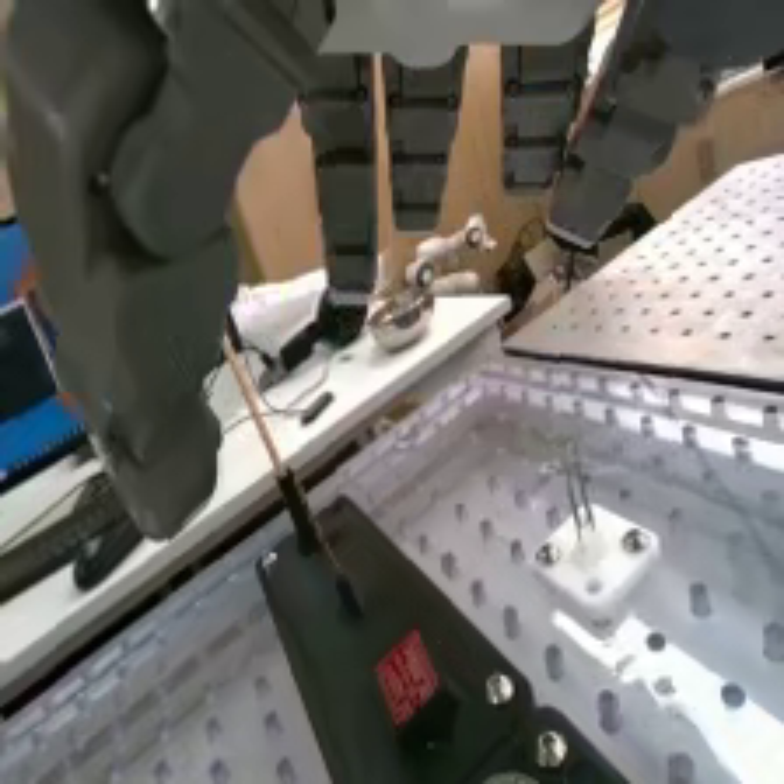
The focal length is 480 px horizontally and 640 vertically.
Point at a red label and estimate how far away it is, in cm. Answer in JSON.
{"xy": [407, 677], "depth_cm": 16.9}
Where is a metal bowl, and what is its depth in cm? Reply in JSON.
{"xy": [400, 320], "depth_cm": 80.0}
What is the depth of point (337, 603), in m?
0.24
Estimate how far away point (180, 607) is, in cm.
32.6
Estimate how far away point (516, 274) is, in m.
3.02
